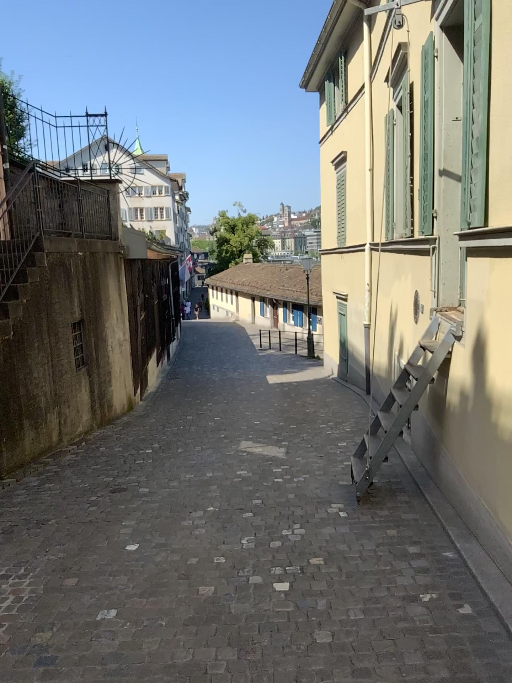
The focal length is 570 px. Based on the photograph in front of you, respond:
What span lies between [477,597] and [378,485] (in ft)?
6.27

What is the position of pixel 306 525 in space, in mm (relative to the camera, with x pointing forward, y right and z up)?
(4051, 353, -1324)

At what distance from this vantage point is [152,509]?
4598 mm

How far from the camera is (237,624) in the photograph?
9.09 ft

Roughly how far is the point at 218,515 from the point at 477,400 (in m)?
2.10

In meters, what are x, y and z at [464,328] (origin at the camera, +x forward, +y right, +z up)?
(3.78, 1.38, 0.08)

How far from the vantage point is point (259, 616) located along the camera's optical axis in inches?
112

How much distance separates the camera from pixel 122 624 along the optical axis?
283cm

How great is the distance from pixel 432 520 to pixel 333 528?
0.69 meters

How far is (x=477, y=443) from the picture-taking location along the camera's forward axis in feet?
11.6

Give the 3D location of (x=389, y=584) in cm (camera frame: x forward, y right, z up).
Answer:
(308, 72, -133)

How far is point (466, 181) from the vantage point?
3525 millimetres

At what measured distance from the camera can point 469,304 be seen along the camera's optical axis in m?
3.74

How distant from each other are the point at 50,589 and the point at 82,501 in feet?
5.58

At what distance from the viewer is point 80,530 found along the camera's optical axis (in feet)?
13.9

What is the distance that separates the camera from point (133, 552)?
12.3ft
